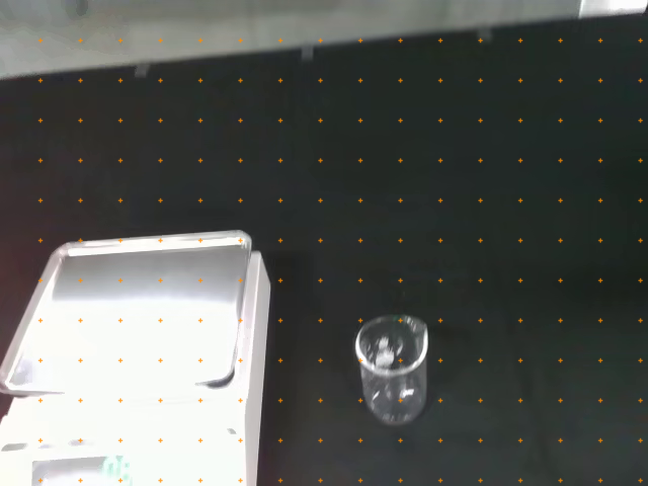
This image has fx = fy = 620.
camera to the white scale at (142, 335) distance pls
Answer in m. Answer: 0.496 m.
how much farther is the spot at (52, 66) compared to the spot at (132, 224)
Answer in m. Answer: 0.304 m.
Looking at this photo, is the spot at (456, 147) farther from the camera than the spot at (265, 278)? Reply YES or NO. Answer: YES.
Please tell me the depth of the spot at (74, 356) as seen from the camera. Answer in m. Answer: 0.490 m.
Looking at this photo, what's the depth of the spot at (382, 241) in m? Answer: 0.643 m.
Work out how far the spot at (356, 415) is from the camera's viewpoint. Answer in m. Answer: 0.505 m.
